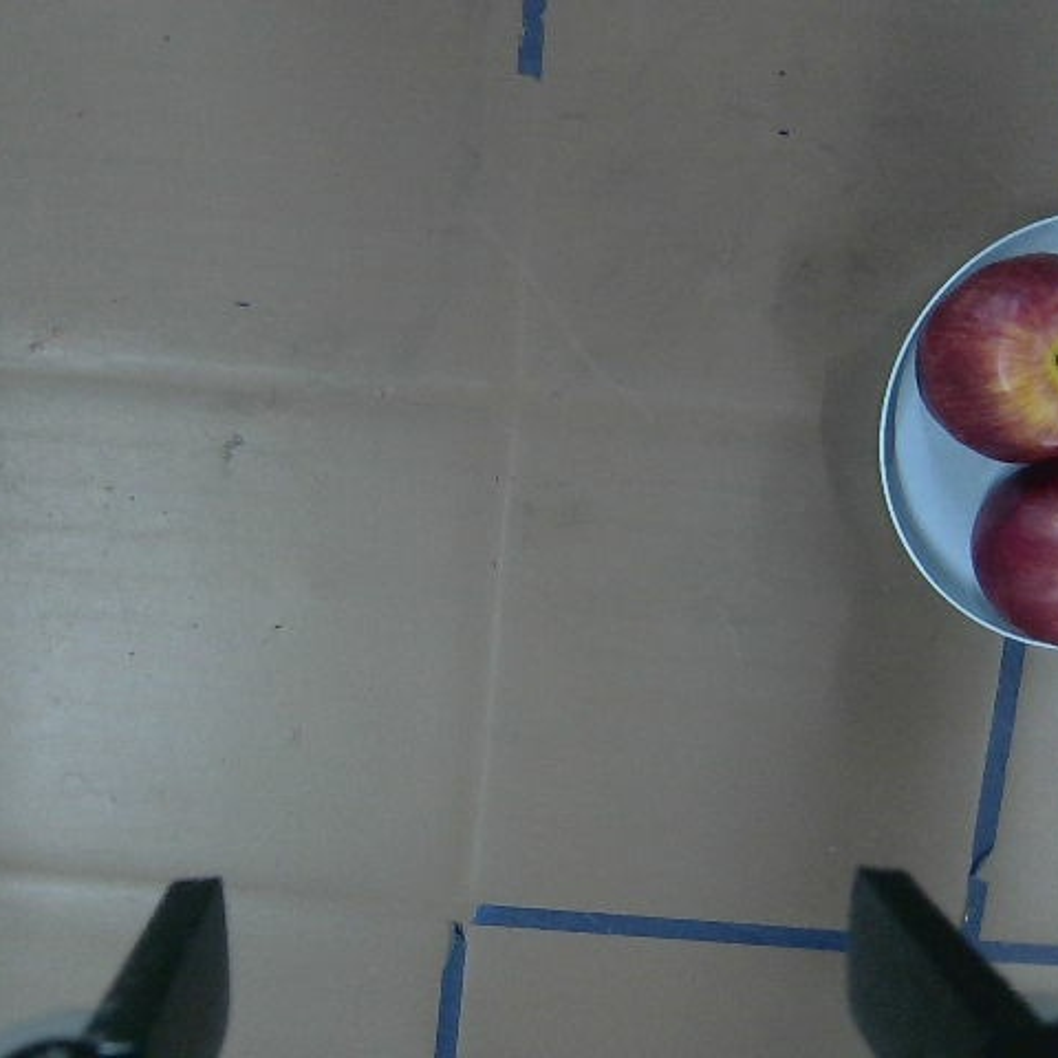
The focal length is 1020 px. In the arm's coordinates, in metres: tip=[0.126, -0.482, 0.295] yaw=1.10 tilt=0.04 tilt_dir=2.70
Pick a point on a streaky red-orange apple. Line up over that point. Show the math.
Streaky red-orange apple: at (1037, 351)
Spot straight below the gripper: (490, 622)
Offset right in the picture ≈ 0.196 m
Offset up in the picture ≈ 0.106 m
Picture right, in the arm's axes = (cos(yaw), sin(yaw)) = (cos(1.10), sin(1.10)) = (0.454, 0.891)
Picture up, in the arm's axes = (-sin(yaw), cos(yaw)) = (-0.891, 0.454)
Move = offset right · picture right + offset up · picture up = 0.196 · (0.454, 0.891) + 0.106 · (-0.891, 0.454) = (-0.005, 0.223) m
New position = tip + move = (0.126, -0.482) + (-0.005, 0.223) = (0.121, -0.259) m
Distance to move = √((-0.005)² + 0.223²) = 0.223 m
Lined up to begin with (within 0.02 m)? 0.223 ≥ 0.02, so no
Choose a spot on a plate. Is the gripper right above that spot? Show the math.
Plate: at (940, 479)
Spot straight below the gripper: (490, 622)
Offset right in the picture ≈ 0.192 m
Offset up in the picture ≈ 0.060 m
Picture right, in the arm's axes = (cos(yaw), sin(yaw)) = (cos(1.10), sin(1.10)) = (0.454, 0.891)
Picture up, in the arm's axes = (-sin(yaw), cos(yaw)) = (-0.891, 0.454)
Move = offset right · picture right + offset up · picture up = 0.192 · (0.454, 0.891) + 0.060 · (-0.891, 0.454) = (0.034, 0.198) m
New position = tip + move = (0.126, -0.482) + (0.034, 0.198) = (0.160, -0.284) m
Distance to move = √(0.034² + 0.198²) = 0.201 m
Lined up (within 0.02 m)? 0.201 ≥ 0.02, so no
